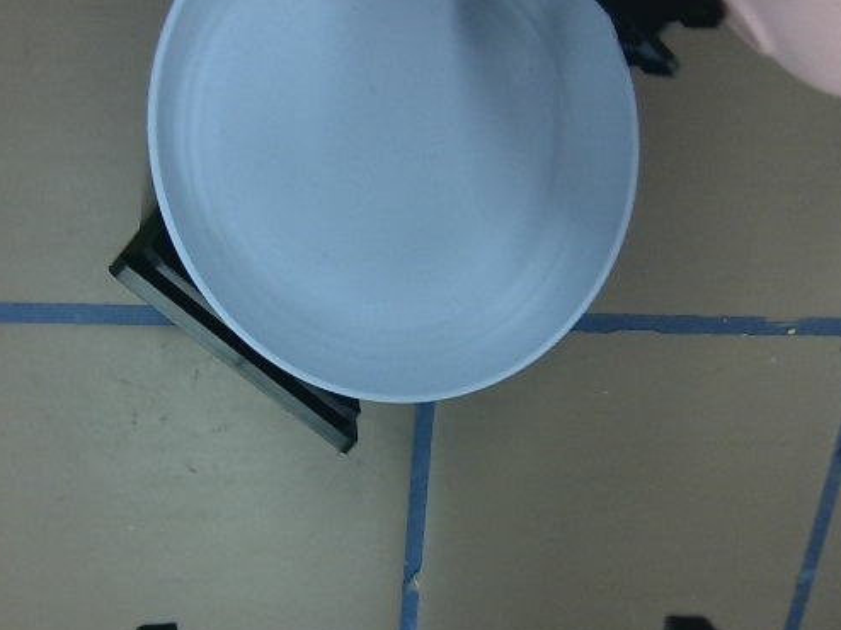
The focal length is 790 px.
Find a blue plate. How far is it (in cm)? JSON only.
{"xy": [390, 167], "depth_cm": 33.3}
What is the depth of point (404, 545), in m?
0.408
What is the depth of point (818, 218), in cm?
37.7
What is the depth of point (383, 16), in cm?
31.4
